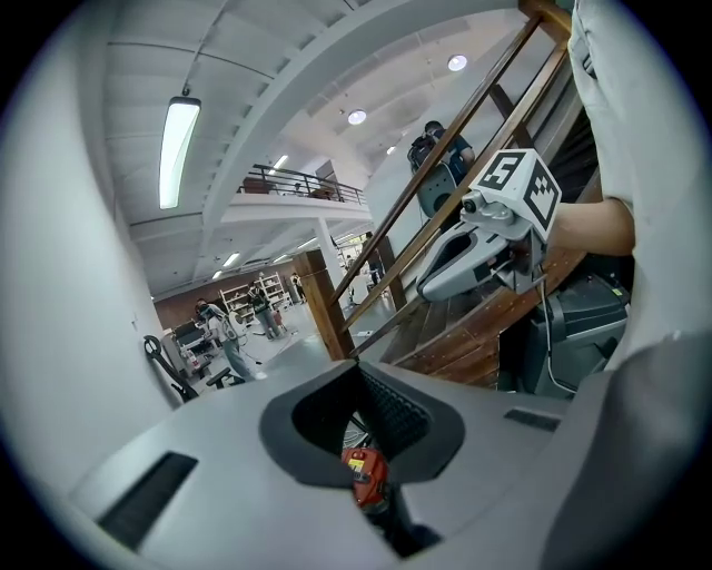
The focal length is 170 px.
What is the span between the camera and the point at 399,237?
2.167 m

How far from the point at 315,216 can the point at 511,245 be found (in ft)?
13.567

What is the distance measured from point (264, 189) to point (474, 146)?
12.214ft

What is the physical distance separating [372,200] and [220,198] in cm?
195.5

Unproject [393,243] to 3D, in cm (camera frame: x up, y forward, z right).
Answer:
(53.7, 226.0, 50.6)

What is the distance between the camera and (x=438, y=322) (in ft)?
3.763

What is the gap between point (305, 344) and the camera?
2871 mm

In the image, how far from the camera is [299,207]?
3421 millimetres

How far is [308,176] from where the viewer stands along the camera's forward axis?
408.3 cm

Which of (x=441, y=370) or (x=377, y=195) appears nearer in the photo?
(x=441, y=370)

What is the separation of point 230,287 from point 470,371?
6895 mm

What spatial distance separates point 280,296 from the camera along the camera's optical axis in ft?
18.789

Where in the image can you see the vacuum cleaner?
(367, 478)

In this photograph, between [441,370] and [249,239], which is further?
[249,239]

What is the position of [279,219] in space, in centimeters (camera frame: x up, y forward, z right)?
(124.8, 309.2, -153.8)

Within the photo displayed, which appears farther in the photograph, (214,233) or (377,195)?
(214,233)

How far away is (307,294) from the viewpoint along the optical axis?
1.149 meters

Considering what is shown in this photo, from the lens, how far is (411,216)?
77.25 inches
